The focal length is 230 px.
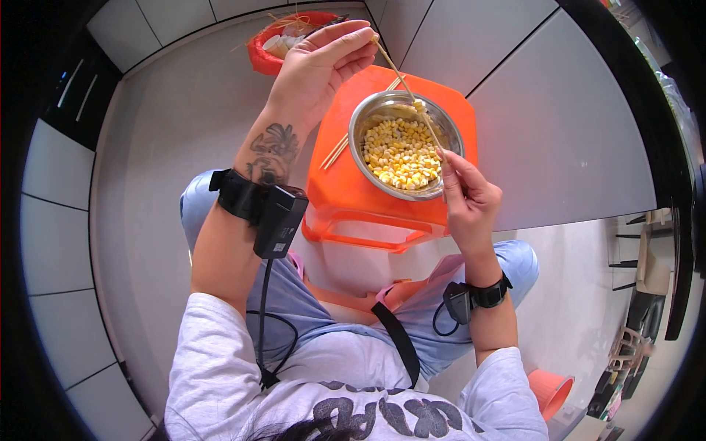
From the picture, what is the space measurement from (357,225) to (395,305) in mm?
315

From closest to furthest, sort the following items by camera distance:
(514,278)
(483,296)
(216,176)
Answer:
(216,176) → (483,296) → (514,278)

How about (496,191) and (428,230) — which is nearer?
(496,191)

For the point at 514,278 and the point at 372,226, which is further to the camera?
the point at 372,226

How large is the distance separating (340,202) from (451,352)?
0.343 metres

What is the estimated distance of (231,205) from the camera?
17.9 centimetres

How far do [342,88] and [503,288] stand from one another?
0.411 meters

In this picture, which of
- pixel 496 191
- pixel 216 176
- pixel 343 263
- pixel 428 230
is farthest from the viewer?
pixel 343 263

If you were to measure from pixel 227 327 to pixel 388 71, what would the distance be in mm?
475

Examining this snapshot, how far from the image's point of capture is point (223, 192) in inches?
7.15

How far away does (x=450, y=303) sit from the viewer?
0.922ft

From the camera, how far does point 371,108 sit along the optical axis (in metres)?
0.289

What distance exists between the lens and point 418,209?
0.341 m

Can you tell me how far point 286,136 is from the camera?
0.612ft

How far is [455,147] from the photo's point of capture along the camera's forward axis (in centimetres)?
31.7

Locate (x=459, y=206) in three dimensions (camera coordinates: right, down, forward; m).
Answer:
(0.103, -0.018, 0.233)

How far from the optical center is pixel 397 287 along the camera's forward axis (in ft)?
2.176

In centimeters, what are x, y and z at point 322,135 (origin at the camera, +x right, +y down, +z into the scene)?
(-6.8, -13.8, 33.7)

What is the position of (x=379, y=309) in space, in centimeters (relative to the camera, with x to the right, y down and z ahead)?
(3.2, 20.5, 50.5)

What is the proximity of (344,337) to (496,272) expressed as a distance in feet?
0.888

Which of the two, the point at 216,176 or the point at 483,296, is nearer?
the point at 216,176

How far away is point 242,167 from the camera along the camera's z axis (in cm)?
17.8

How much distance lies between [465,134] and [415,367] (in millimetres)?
440
